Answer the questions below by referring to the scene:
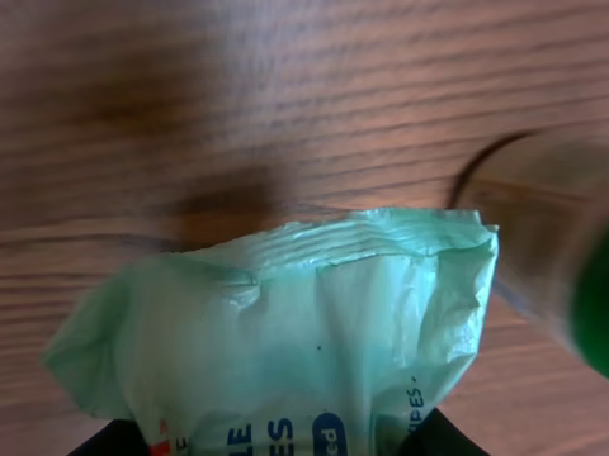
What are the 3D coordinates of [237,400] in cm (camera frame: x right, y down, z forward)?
(-1.1, 2.8, 6.6)

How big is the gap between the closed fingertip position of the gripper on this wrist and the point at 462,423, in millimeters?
171

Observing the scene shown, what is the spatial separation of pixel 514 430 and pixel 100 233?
0.783 ft

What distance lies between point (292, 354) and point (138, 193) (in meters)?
0.095

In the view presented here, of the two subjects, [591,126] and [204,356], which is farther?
[591,126]

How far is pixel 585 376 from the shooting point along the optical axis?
23.4cm

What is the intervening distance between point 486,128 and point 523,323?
10.3 cm

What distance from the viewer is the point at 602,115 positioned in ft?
0.577

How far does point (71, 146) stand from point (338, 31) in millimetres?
95

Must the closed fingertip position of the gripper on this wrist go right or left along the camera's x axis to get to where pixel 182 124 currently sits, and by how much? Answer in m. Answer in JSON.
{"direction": "left", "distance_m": 0.035}

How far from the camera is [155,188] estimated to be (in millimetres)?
140

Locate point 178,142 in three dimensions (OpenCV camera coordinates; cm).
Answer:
(-4.3, -2.9, 13.6)

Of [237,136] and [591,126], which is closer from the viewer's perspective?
[237,136]

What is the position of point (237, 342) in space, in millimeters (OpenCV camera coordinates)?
(-11, 19, 69)

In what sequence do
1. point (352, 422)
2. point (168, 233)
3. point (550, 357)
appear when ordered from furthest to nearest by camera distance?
1. point (550, 357)
2. point (168, 233)
3. point (352, 422)

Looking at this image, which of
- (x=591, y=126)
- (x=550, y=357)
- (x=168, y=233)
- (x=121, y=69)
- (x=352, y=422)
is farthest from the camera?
(x=550, y=357)

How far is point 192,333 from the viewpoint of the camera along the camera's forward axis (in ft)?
0.226

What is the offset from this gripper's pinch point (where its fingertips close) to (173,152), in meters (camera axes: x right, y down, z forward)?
(-0.038, -0.060, 0.042)

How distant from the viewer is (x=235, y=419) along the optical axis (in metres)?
0.065

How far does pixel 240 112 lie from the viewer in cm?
13.8

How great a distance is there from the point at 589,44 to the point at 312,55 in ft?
0.361

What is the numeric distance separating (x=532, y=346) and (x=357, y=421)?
0.610ft

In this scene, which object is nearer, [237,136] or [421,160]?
[237,136]

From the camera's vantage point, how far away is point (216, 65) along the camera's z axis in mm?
131

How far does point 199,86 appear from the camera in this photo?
0.434 ft

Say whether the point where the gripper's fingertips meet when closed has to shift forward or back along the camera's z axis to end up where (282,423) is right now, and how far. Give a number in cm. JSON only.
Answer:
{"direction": "back", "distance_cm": 3.0}

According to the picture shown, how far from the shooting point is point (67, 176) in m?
0.131
